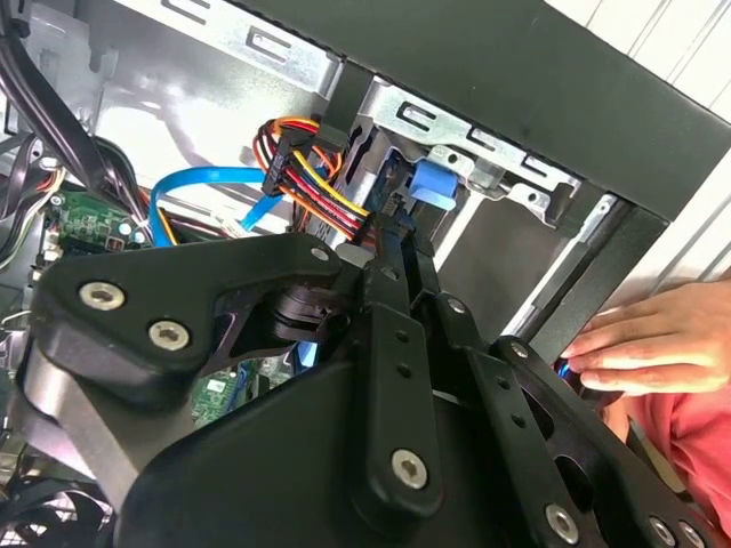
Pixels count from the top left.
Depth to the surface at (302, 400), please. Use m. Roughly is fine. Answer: 0.08 m
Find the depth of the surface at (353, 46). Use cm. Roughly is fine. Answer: 12 cm
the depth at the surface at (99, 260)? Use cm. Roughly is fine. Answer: 7 cm
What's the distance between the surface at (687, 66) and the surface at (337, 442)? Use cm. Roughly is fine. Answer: 37 cm
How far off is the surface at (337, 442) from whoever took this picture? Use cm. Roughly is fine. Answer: 7 cm
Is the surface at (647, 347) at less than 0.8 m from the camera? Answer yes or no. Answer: yes
